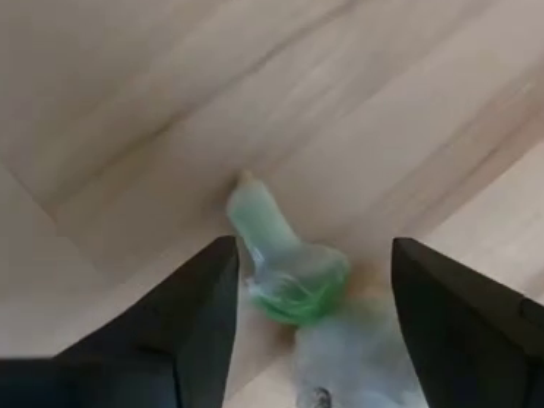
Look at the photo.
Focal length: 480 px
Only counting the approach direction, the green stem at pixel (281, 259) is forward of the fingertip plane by 0.5 inches.
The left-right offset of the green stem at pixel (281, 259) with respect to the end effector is 0.3 inches to the left.
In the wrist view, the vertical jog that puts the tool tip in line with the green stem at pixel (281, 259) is 0.3 inches down.
